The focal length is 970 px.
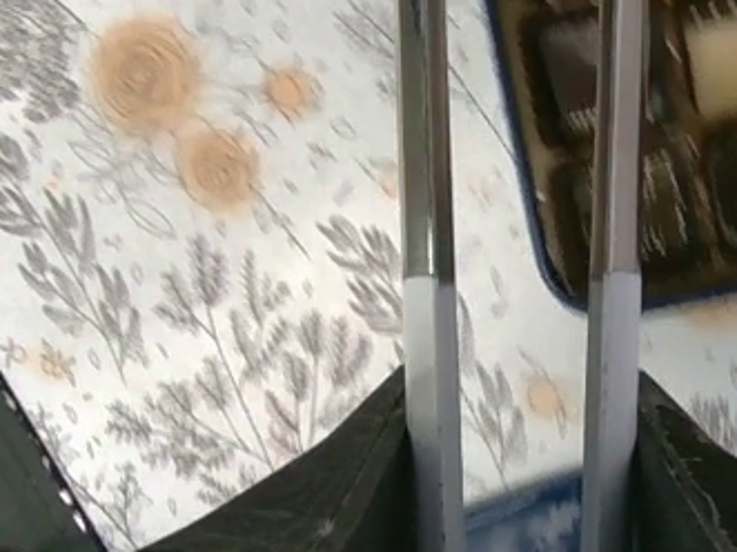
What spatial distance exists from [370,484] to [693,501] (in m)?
0.03

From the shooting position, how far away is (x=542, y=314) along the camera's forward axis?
0.32m

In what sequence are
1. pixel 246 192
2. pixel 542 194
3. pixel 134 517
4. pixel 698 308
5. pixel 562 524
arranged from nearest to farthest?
1. pixel 542 194
2. pixel 698 308
3. pixel 562 524
4. pixel 246 192
5. pixel 134 517

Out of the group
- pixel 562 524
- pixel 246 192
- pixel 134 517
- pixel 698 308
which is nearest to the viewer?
pixel 698 308

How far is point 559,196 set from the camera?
0.26 metres

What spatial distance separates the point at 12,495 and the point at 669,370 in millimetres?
249

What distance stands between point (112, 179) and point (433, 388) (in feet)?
0.89

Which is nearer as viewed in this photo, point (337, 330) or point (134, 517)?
point (337, 330)

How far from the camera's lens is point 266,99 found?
0.34m

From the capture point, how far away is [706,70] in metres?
0.27

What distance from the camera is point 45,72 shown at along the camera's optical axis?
1.196ft

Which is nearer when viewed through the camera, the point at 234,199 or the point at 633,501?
the point at 633,501

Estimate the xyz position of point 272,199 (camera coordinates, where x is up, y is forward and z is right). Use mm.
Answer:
(27, 345, -32)

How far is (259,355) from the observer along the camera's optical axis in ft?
1.16

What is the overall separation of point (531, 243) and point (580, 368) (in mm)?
45

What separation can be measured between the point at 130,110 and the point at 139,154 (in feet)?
0.05

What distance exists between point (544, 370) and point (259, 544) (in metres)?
0.25

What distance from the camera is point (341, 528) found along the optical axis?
86 millimetres

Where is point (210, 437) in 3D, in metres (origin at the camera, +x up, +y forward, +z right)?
(-0.058, 0.362, -0.055)

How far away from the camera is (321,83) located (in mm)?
335

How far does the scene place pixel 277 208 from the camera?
1.132 ft

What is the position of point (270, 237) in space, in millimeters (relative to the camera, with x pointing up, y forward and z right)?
(14, 347, -33)

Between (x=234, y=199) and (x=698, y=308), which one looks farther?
(x=234, y=199)
